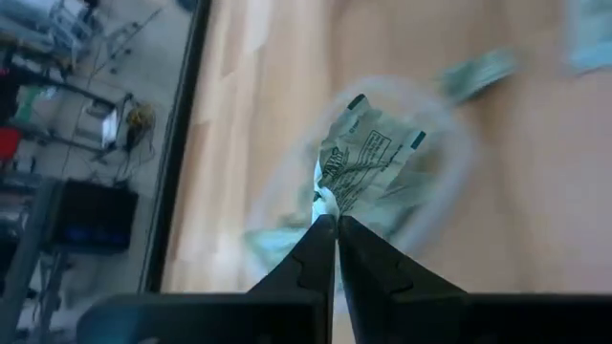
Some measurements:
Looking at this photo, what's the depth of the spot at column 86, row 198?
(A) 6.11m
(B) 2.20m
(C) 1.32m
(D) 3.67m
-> (B) 2.20m
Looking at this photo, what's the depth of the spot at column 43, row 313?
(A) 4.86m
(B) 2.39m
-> (B) 2.39m
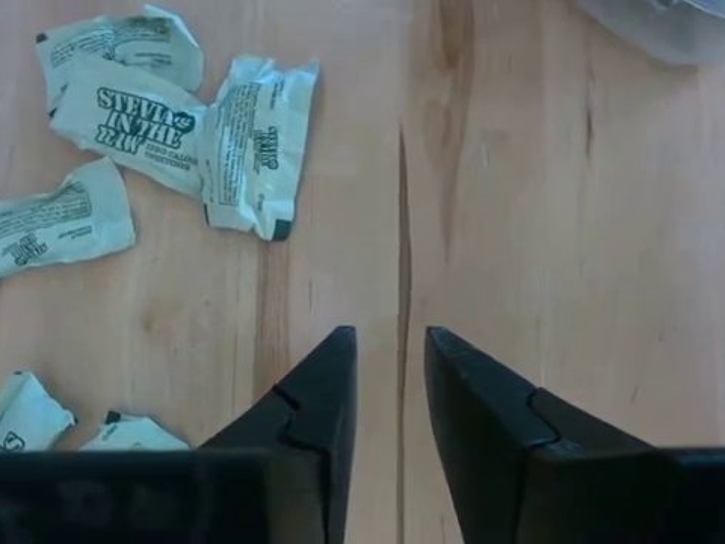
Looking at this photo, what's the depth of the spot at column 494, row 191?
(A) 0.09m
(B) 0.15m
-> (B) 0.15m
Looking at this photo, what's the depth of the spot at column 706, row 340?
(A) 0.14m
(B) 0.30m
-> (A) 0.14m
